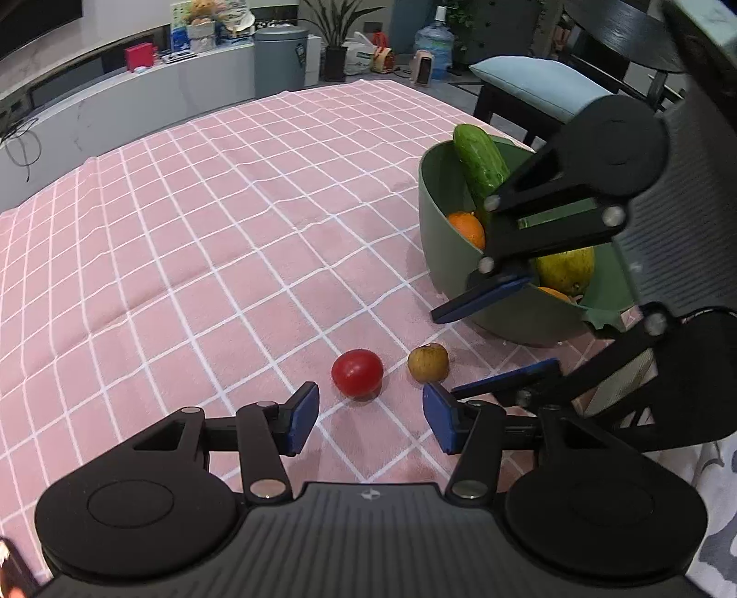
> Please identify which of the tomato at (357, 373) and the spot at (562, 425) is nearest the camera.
the spot at (562, 425)
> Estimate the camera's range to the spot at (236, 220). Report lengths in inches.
approx. 11.2 in
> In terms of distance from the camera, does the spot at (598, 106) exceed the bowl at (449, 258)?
nope
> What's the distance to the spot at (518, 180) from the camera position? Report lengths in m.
approx. 0.125 m
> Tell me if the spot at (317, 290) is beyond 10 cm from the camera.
yep
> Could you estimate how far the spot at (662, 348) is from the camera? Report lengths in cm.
approx. 8.0 cm
